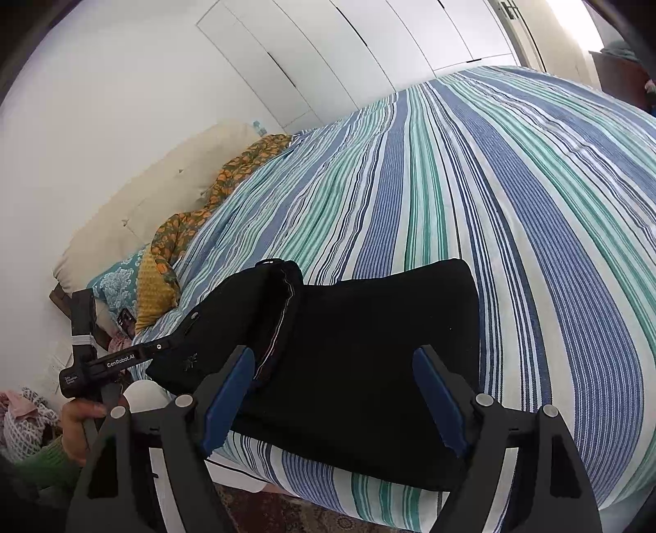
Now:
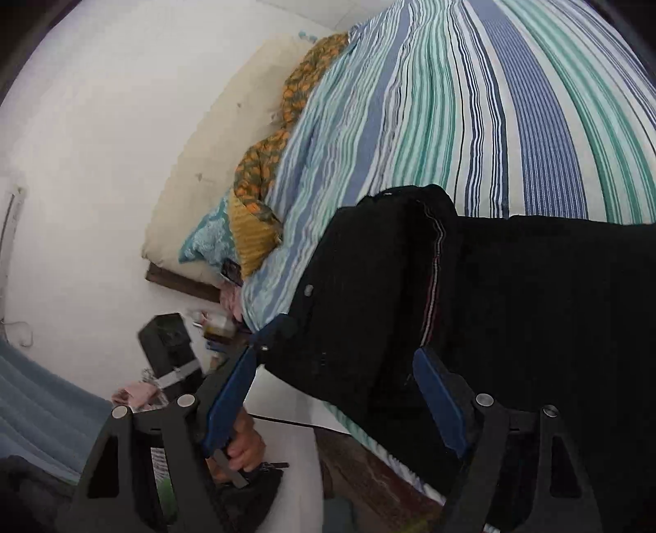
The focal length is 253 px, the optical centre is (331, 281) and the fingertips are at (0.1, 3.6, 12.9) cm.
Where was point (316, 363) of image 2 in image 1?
[189, 362]
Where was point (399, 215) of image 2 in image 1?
[263, 277]
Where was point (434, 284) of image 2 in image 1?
[280, 323]
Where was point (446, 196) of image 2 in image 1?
[299, 270]
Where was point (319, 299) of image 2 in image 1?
[196, 324]
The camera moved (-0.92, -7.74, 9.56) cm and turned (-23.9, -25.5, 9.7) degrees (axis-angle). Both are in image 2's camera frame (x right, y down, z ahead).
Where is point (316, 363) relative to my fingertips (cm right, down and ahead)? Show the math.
Same point in image 1: (189, 362)
Lens distortion: too large to triangulate
Depth ~ 21.2 cm
Right of the camera ~ -1.3 cm
Down from the camera ~ 7.2 cm
Offset = (right, down, depth) - fingertips = (-1.3, 7.2, 21.2) - (0.1, 3.6, 12.9) = (-1.4, 3.6, 8.3) cm
Between the fingers? no
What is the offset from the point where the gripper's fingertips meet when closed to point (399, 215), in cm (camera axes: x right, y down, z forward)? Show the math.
Same point in image 1: (263, 277)
Lens distortion: small
Corrected for the turn = (263, 277) rotated by (23.9, 25.5, -9.7) degrees = (368, 167)
Shift in y = 167 - 215 = -48 px
Pixels from centre = 167 - 281 = -114 px
Depth = (focal length * move down - pixels from centre * move ahead) / shift = (253 * (-7.74) - (-114) * 9.56) / (-48) = (-1958.22 - (-1089.84)) / (-48) = -868.38 / (-48) = 18.1 cm
Right of the camera ~ 5.2 cm
Down from the camera ~ -5.0 cm
Offset = (right, down, depth) - fingertips = (5.2, -5.0, 18.1) - (0.1, 3.6, 12.9) = (5.1, -8.6, 5.2) cm
Between the fingers? no
